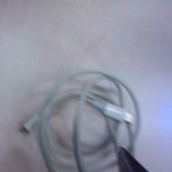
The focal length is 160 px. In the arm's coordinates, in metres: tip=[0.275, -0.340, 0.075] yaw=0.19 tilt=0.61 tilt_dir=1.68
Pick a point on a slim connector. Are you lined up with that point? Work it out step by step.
Slim connector: pixel (27, 126)
Spot straight below the gripper: (57, 135)
Offset right in the picture ≈ -0.025 m
Offset up in the picture ≈ 0.007 m
Picture right, in the arm's axes = (cos(yaw), sin(yaw)) = (cos(0.19), sin(0.19)) = (0.982, 0.189)
Picture up, in the arm's axes = (-sin(yaw), cos(yaw)) = (-0.189, 0.982)
Move = offset right × picture right + offset up × picture up = -0.025 × (0.982, 0.189) + 0.007 × (-0.189, 0.982) = (-0.026, 0.002) m
New position = tip + move = (0.275, -0.340) + (-0.026, 0.002) = (0.249, -0.338) m
Length of the move = √((-0.026)² + 0.002²) = 0.026 m
Lined up (within 0.02 m)? 0.026 ≥ 0.02, so no
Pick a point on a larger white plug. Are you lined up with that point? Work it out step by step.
Larger white plug: pixel (117, 113)
Spot straight below the gripper: (57, 135)
Offset right in the picture ≈ 0.054 m
Offset up in the picture ≈ 0.020 m
Picture right, in the arm's axes = (cos(yaw), sin(yaw)) = (cos(0.19), sin(0.19)) = (0.982, 0.189)
Picture up, in the arm's axes = (-sin(yaw), cos(yaw)) = (-0.189, 0.982)
Move = offset right × picture right + offset up × picture up = 0.054 × (0.982, 0.189) + 0.020 × (-0.189, 0.982) = (0.049, 0.030) m
New position = tip + move = (0.275, -0.340) + (0.049, 0.030) = (0.324, -0.310) m
Length of the move = √(0.049² + 0.030²) = 0.057 m
Lined up (within 0.02 m)? 0.057 ≥ 0.02, so no
